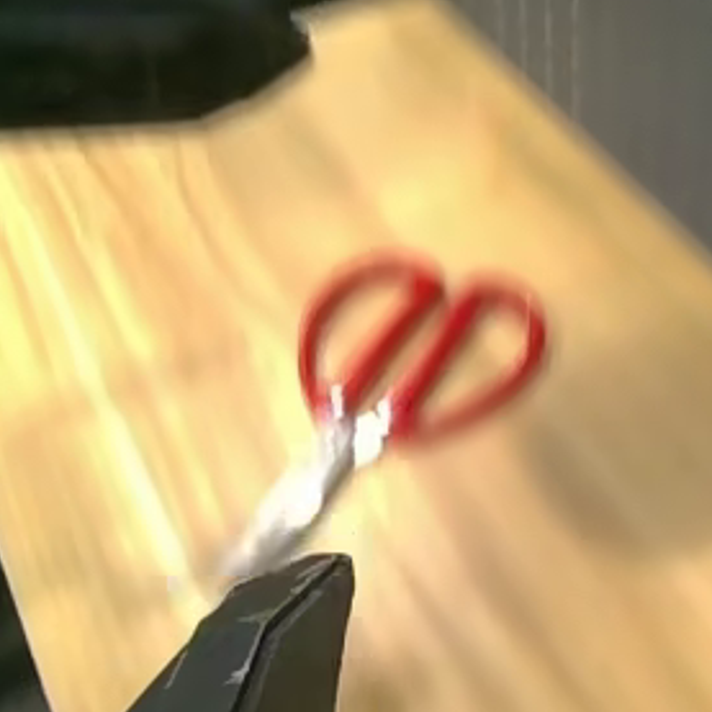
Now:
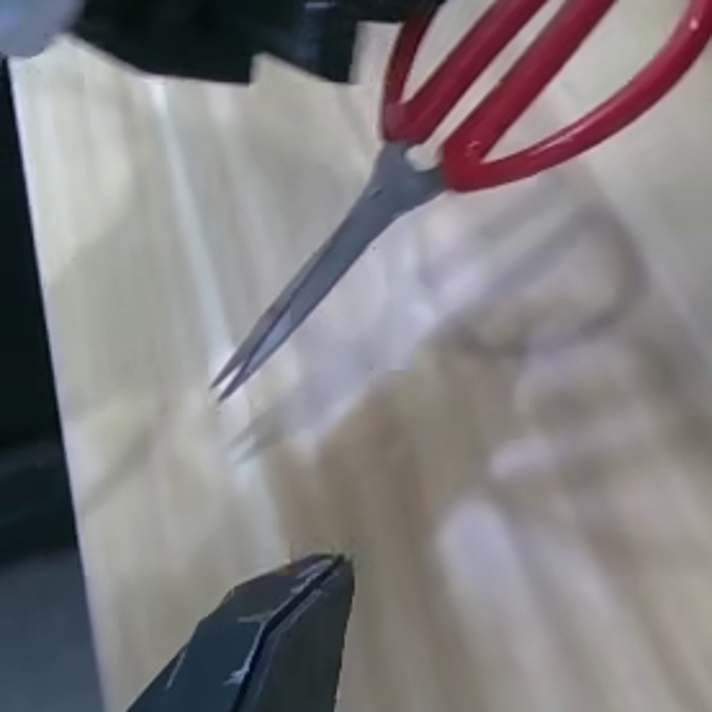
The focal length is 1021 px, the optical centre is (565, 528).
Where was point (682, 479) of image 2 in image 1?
[563, 545]
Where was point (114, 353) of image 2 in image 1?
[45, 511]
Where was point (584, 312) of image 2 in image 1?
[459, 415]
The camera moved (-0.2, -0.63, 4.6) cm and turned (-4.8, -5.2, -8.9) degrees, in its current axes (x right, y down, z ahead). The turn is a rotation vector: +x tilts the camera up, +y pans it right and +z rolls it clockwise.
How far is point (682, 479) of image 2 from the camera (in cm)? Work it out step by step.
Match in image 1: (563, 545)
Lens distortion: small
With the camera's turn undone = (563, 545) rotated by (4.8, 5.2, 8.9) degrees = (660, 466)
Shift in x = 660 − 682 = -22 px
Pixels from centre = 660 − 565 = 95 px
Depth = (focal length × move right − pixels from centre × move ahead) / shift = (1021 × (-0.2) − 95 × 4.6) / (-22) = (-204.2 − 437) / (-22) = -641.2 / (-22) = 29.1 cm
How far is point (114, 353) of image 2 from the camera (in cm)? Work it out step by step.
Match in image 1: (45, 511)
Lens distortion: small
With the camera's turn undone = (45, 511) rotated by (4.8, 5.2, 8.9) degrees = (168, 357)
Shift in x = 168 − 114 = 54 px
Pixels from centre = 168 − 565 = -397 px
Depth = (focal length × move right − pixels from centre × move ahead) / shift = (1021 × (-0.2) − (-397) × 4.6) / 54 = (-204.2 − (-1826.2)) / 54 = 1622 / 54 = 30.0 cm
